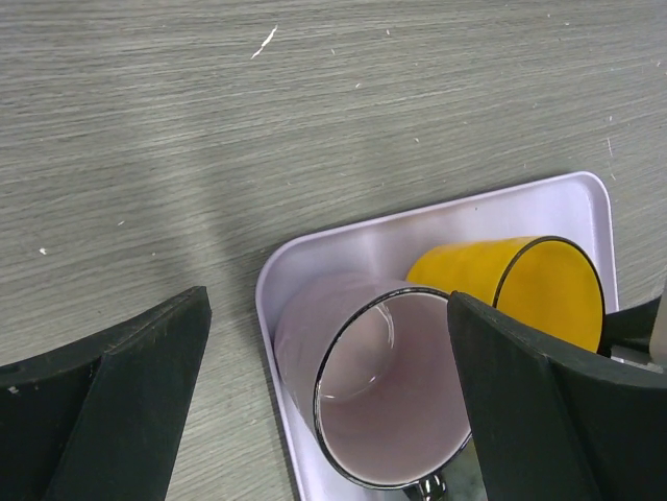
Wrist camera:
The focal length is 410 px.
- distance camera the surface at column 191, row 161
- 21.8 centimetres
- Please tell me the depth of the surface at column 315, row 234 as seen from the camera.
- 24.0 centimetres
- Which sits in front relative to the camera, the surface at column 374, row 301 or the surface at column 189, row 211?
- the surface at column 374, row 301
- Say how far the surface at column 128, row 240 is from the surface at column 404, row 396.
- 17.8 centimetres
